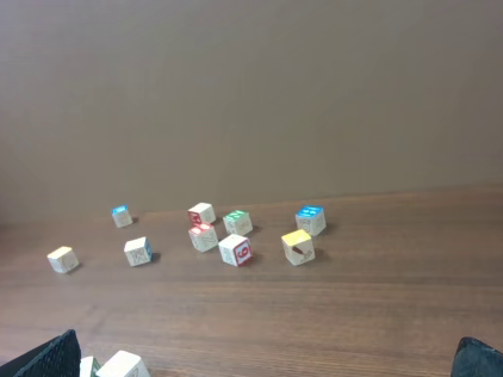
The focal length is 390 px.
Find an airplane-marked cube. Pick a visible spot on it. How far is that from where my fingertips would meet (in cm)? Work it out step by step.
Where the fingertips would meet: pixel (266, 355), depth ≈ 9.5 cm
Airplane-marked cube: pixel (298, 242), depth ≈ 46.6 cm
Forward = object depth − fingertip depth = 46.6 − 9.5 = 37.1 cm
Right of the fingertips ≈ 3.8 cm
Down from the fingertips ≈ 0.0 cm
Straight-line distance = √(forward² + right² + down²) = √(37.1² + 3.8² + 0.0²) = 37.3 cm
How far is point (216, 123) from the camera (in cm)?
64.9
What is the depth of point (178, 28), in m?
0.59
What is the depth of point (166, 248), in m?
0.60
